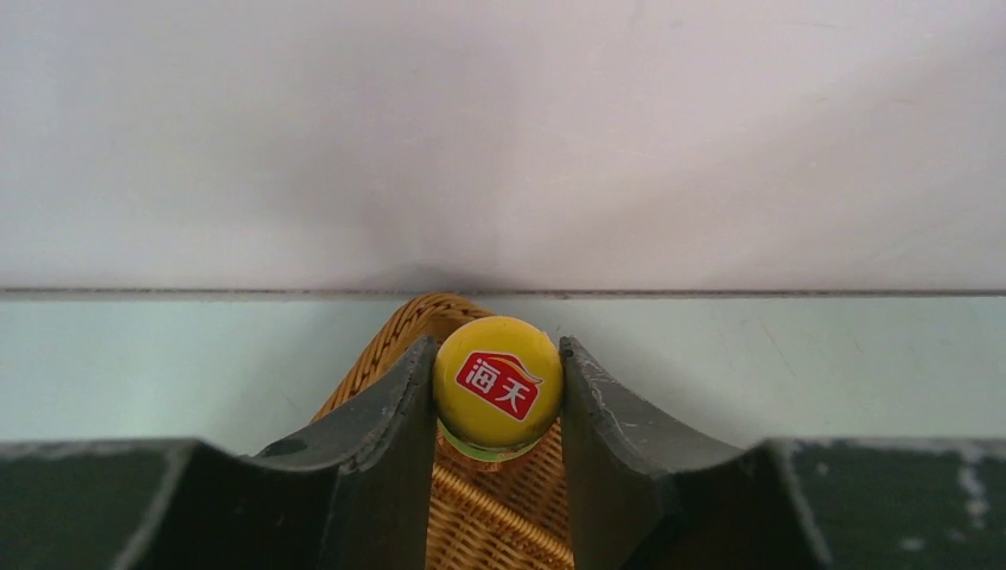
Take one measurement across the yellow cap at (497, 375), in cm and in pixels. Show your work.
Physical size ~ 3.2 cm
Edge pixels: (497, 316), (497, 450)
Apparent size = 450 - 316 = 134 px
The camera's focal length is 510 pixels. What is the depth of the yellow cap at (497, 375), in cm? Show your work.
Depth = focal length * physical size / apparent size = 510 * 3.2 / 134 = 12.2 cm
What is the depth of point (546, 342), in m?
0.128
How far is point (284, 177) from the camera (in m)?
0.269
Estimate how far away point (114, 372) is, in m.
0.347
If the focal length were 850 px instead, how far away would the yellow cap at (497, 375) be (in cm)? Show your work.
Depth = focal length * physical size / apparent size = 850 * 3.2 / 134 = 20.3 cm
